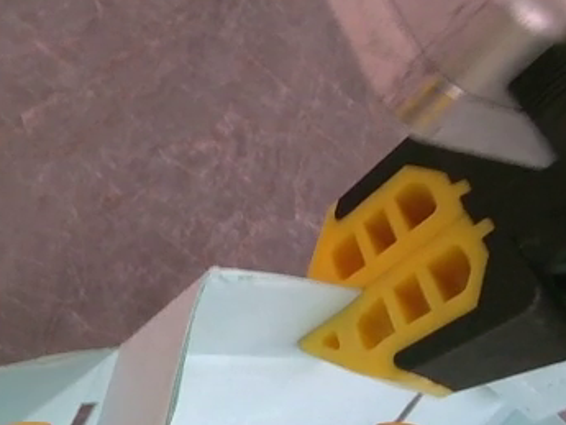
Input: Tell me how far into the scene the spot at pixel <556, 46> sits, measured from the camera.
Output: About 80 millimeters
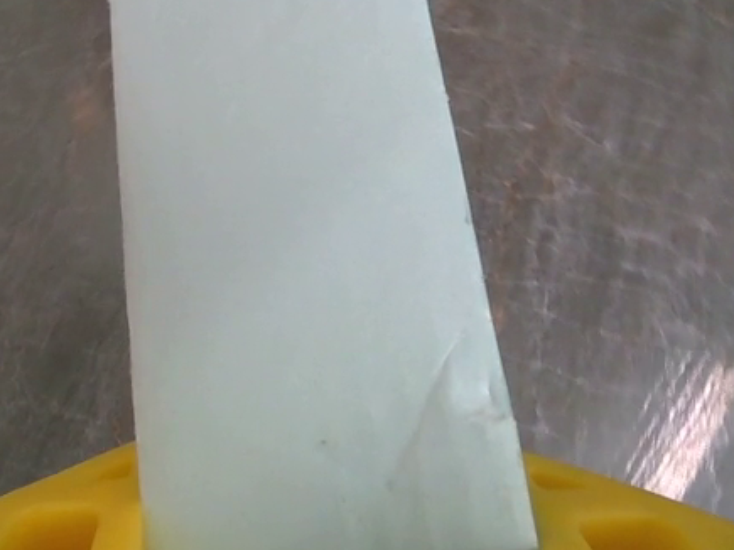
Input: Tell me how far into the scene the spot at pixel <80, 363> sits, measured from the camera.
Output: About 217 millimeters
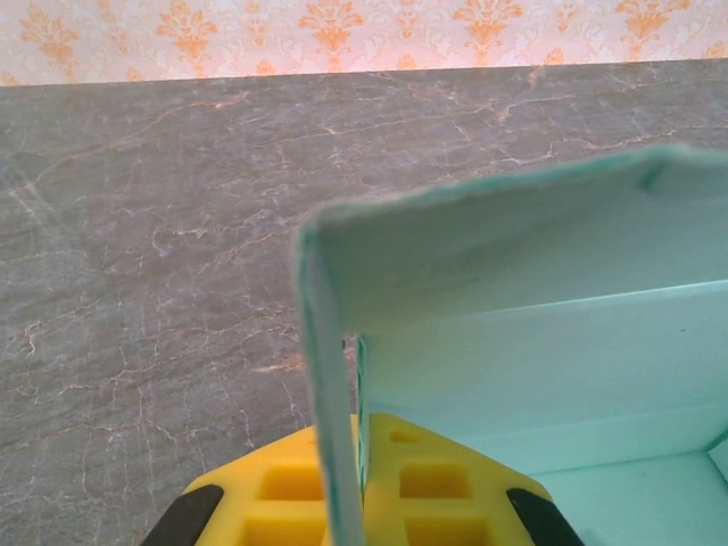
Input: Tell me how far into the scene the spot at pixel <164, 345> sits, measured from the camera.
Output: About 238 millimeters
